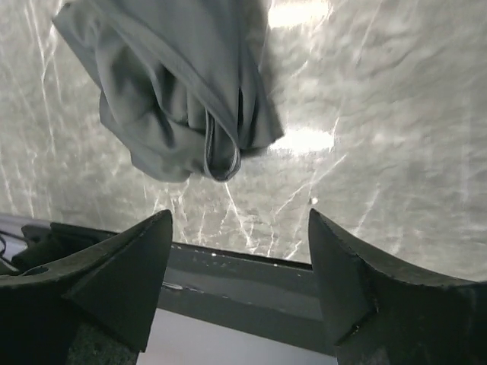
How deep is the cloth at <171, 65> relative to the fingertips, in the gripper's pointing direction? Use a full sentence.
Along where the gripper points, the separation between its tips and the cloth at <171, 65> is 118 millimetres.
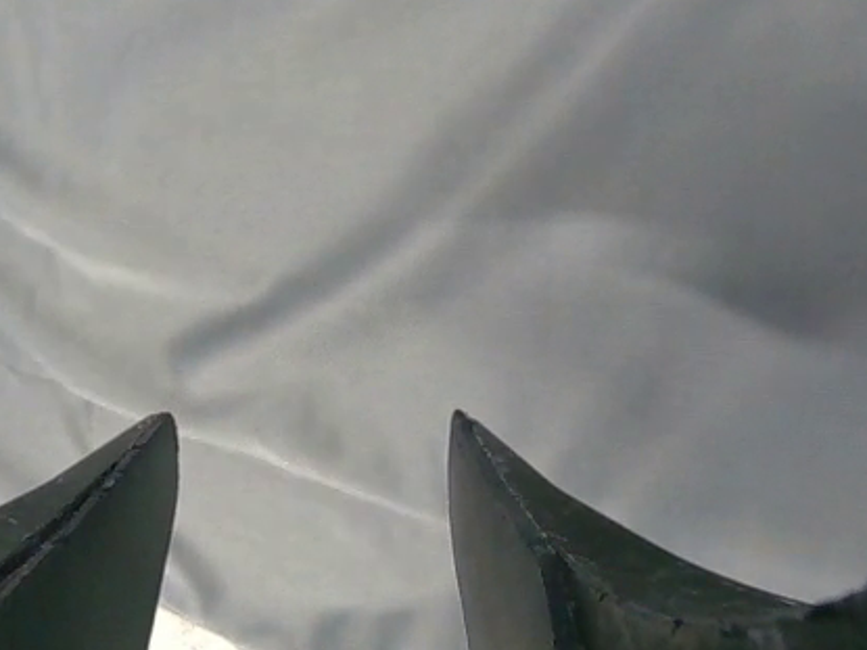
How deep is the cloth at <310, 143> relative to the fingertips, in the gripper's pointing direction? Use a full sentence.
Along where the gripper points, the separation between its tips and the cloth at <310, 143> is 82 millimetres.
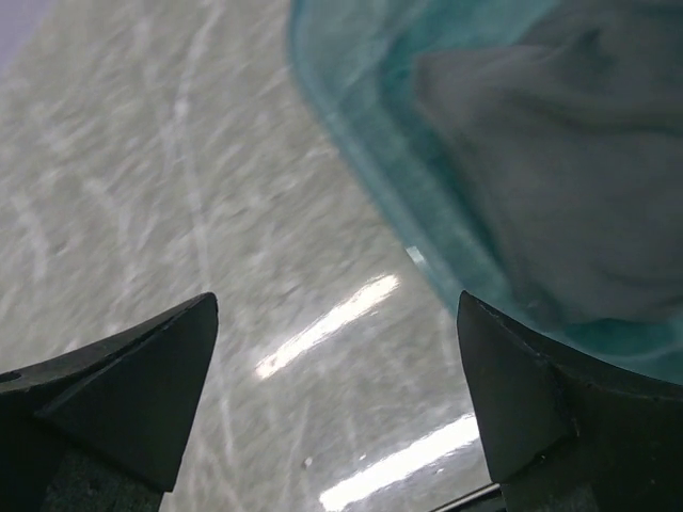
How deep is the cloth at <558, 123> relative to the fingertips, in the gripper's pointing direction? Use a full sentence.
Along where the gripper points, the separation between its tips and the cloth at <558, 123> is 142 millimetres.
